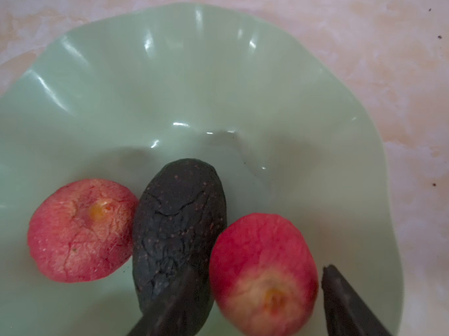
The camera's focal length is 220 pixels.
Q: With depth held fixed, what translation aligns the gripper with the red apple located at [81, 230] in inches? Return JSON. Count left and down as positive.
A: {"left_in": 3.4, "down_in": -0.2}
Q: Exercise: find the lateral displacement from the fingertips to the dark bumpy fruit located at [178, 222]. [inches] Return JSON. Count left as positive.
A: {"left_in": 1.5}
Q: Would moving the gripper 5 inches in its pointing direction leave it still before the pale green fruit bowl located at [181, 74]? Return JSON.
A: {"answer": false}
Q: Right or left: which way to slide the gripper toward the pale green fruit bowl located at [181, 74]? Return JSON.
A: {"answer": "left"}
